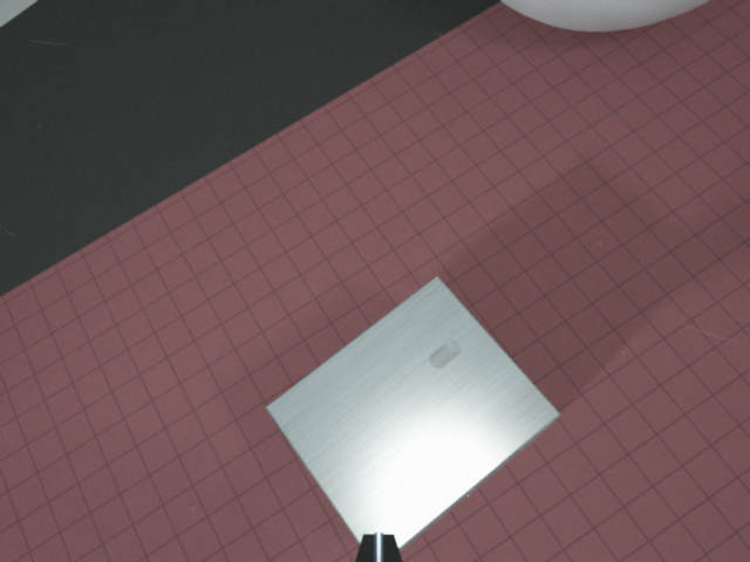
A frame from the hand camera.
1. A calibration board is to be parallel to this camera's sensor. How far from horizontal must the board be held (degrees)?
22 degrees
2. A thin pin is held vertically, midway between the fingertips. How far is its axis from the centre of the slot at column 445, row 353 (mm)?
58 millimeters
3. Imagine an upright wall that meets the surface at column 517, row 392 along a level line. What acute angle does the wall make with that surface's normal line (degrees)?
0 degrees
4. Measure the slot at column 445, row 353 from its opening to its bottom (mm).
5 millimeters
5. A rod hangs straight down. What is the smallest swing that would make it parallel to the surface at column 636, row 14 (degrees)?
23 degrees
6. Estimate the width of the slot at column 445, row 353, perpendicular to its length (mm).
5 millimeters
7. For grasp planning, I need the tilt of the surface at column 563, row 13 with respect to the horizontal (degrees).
66 degrees
